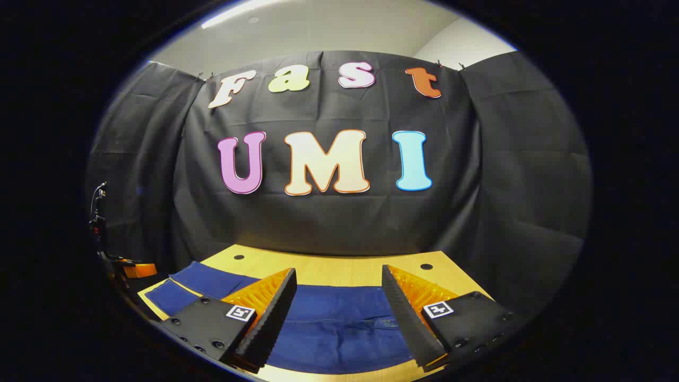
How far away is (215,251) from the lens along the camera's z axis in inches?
27.40

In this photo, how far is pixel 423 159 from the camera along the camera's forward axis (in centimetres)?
68.9

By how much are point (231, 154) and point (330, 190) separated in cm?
49.4

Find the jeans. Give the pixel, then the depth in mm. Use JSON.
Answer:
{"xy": [334, 323], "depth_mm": 298}

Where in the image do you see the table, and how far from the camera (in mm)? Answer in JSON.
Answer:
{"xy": [254, 262], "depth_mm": 599}

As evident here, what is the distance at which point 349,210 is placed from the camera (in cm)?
71.7

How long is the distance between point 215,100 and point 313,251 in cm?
105.0

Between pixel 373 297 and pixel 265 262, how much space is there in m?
0.452

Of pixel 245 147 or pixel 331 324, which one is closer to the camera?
pixel 331 324

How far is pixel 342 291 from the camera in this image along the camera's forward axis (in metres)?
0.448

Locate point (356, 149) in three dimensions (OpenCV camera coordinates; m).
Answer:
(0.074, -0.226, 0.708)

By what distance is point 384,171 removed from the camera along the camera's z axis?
0.706m

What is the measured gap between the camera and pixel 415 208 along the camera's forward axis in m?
0.695

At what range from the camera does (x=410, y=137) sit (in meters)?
0.687

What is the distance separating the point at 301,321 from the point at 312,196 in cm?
53.7

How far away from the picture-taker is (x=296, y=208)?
2.328ft

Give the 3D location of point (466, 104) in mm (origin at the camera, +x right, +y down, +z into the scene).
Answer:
(752, -612, 653)

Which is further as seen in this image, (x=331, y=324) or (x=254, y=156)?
(x=254, y=156)
